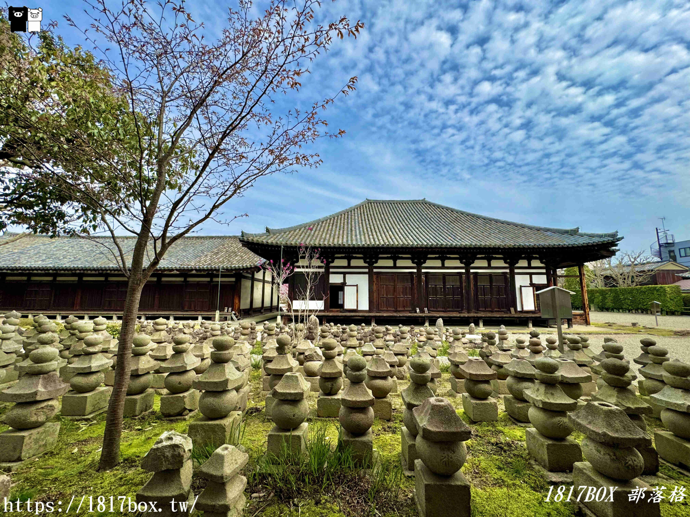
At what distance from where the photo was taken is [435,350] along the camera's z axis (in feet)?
17.4

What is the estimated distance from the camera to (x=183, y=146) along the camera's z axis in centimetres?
329

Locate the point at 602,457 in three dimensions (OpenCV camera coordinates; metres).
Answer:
(1.50, 1.16, 1.63)

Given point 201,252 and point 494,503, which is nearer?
point 494,503

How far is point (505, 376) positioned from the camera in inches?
153

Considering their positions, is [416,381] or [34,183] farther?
[34,183]

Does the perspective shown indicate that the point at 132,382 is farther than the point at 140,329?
No

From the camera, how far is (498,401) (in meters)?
3.66

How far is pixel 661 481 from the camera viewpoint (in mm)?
2025

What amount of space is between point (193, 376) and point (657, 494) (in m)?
3.79

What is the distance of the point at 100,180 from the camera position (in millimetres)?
2809

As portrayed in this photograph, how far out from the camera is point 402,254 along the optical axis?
14148 millimetres

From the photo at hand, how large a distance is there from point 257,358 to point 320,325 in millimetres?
7449

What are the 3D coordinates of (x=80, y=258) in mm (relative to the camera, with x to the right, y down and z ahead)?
(-17520, -27, 18562)

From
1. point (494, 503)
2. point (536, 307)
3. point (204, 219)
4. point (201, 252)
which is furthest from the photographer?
point (201, 252)

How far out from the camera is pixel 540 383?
2.38 m

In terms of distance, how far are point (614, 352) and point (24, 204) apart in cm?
993

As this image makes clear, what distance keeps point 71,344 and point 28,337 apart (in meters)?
1.00

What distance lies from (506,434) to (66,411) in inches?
182

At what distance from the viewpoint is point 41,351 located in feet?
8.11

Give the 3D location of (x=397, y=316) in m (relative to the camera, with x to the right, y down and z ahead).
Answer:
(2.49, 2.77, 13.27)

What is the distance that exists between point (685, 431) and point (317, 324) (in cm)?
742

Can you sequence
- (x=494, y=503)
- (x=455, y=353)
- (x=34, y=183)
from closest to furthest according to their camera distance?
(x=494, y=503), (x=455, y=353), (x=34, y=183)
